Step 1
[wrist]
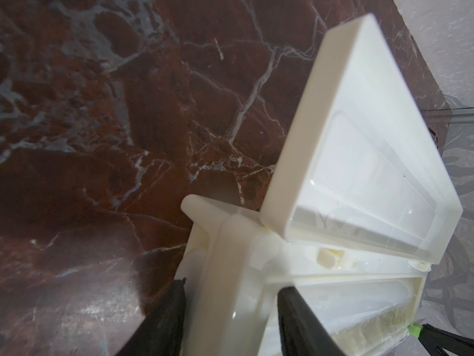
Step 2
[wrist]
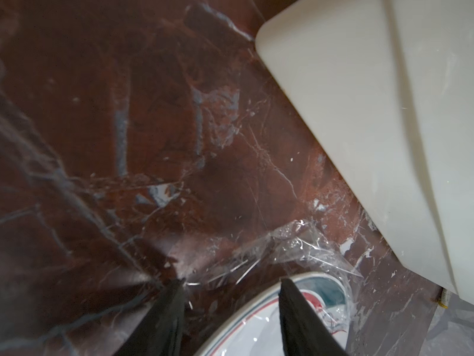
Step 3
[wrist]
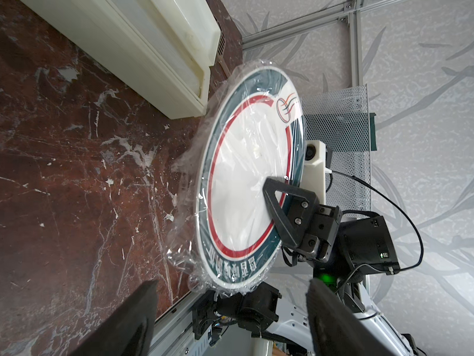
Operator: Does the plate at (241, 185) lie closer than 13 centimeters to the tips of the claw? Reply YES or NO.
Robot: YES
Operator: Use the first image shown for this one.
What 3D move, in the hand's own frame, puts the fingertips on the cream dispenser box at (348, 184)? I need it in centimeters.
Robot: Right 7.0 centimeters, up 3.0 centimeters and forward 4.2 centimeters
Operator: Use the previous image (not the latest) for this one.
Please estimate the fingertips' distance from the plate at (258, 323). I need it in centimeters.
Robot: 4.7 centimeters
